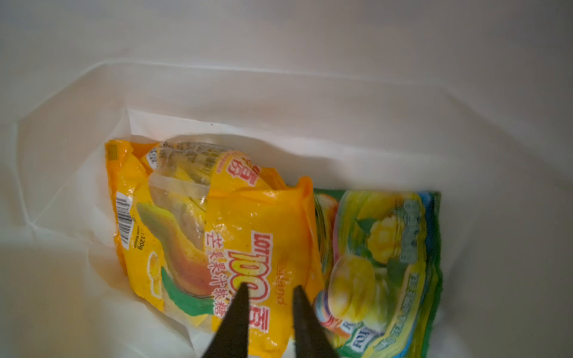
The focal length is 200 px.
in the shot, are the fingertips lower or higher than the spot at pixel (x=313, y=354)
higher
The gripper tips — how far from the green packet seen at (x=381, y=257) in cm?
7.7 centimeters
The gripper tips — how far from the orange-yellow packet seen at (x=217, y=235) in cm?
5.8 centimeters
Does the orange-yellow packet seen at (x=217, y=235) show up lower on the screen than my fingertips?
no
